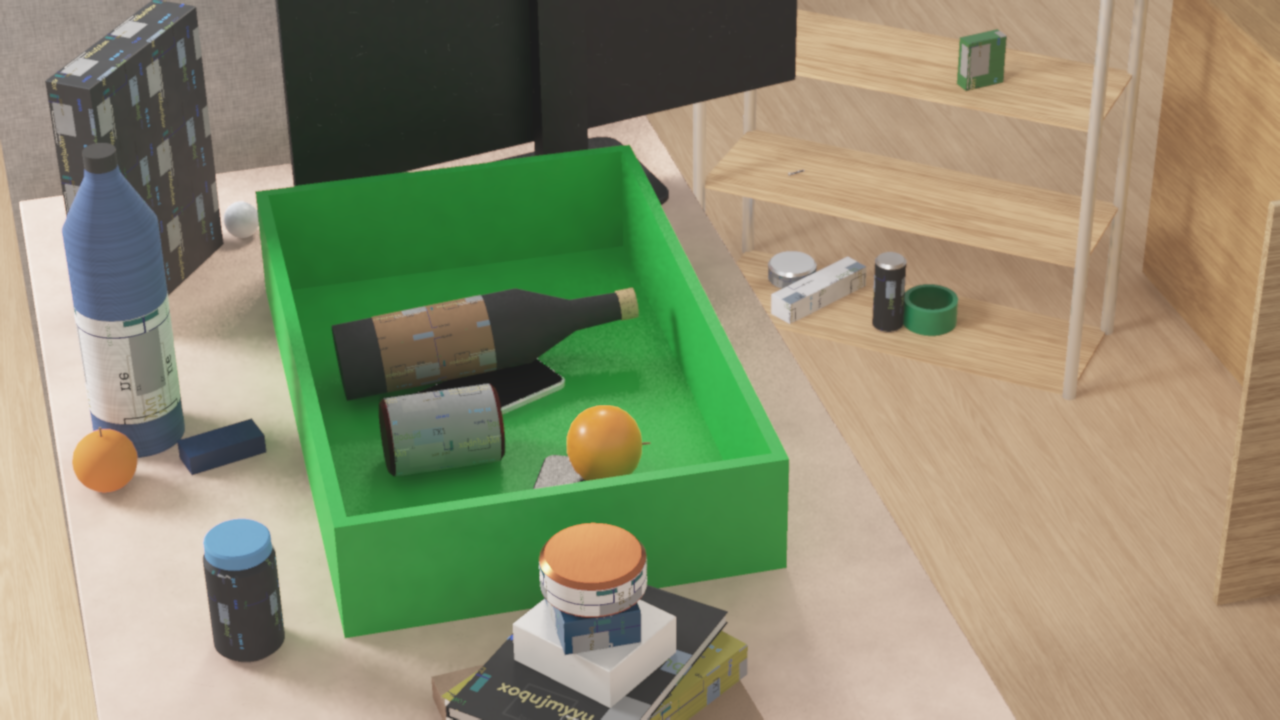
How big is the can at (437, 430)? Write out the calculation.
True size ≈ 11.5 cm
Endpoints: (381, 438), (503, 421)
Apparent size = sqrt((503 - 381)^2 + (438 - 421)^2) = 123 px
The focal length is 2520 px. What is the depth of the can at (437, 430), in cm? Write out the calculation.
Depth = focal length * true size / apparent size = 2520 * 11.5 / 123 = 235.6 cm
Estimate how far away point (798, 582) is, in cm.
225.2
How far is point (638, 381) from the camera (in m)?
2.522
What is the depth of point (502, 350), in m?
2.480
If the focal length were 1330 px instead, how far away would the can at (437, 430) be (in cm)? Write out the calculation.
Depth = focal length * true size / apparent size = 1330 * 11.5 / 123 = 124.3 cm
